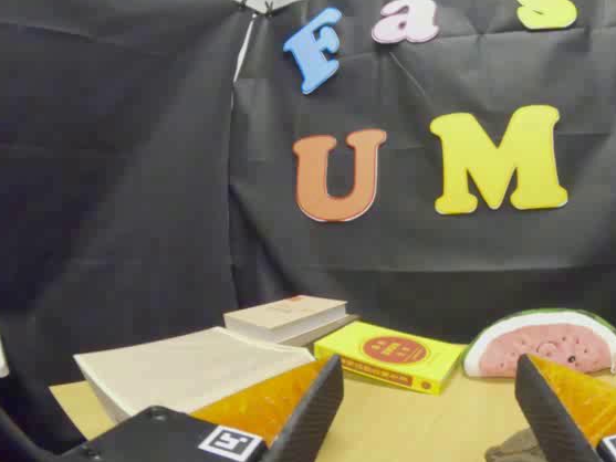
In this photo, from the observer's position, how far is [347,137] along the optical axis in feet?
3.591

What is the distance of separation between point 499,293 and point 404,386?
1.415 feet

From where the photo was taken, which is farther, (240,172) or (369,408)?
(240,172)

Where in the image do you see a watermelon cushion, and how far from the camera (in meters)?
(546,343), 0.487 meters

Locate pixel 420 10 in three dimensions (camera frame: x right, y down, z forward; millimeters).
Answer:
(305, -846, 934)

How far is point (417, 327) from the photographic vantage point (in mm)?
942

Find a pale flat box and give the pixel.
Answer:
(190, 370)

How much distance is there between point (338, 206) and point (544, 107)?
68.8 cm

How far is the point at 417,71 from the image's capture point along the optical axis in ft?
3.113

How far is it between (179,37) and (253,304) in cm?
118.7

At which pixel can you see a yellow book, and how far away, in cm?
(389, 356), 62.8 cm

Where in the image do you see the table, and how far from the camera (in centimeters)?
(411, 459), 34.9 centimeters

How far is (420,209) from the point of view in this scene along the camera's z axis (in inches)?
37.22

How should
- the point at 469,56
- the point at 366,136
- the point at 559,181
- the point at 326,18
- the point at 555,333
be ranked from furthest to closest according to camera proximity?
the point at 326,18 → the point at 366,136 → the point at 469,56 → the point at 559,181 → the point at 555,333

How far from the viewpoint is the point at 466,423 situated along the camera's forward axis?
41.2 cm

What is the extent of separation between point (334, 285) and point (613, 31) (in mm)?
1242

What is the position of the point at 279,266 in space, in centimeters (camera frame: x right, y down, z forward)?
(-10.3, 13.8, 120.9)

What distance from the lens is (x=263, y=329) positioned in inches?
28.72

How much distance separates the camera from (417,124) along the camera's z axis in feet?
3.127

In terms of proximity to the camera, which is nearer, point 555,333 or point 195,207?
point 555,333

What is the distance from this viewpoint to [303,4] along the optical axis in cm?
126.5
